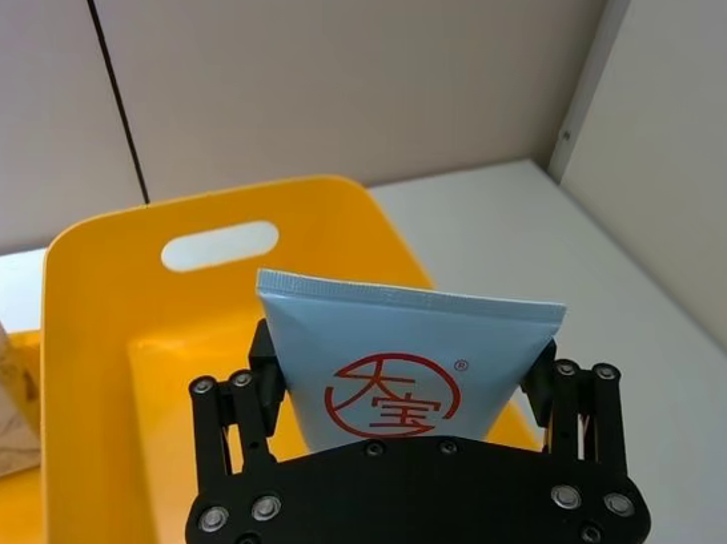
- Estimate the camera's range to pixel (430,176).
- Approximately 56.6 cm.
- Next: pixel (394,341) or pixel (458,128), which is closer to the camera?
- Pixel (394,341).
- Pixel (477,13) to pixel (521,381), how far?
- Approximately 39.1 cm.
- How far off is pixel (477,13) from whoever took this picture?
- Approximately 44.8 cm.
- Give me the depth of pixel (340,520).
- Approximately 10.4 cm.
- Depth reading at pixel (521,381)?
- Approximately 15.9 cm.
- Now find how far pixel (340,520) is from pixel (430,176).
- Approximately 49.3 cm.
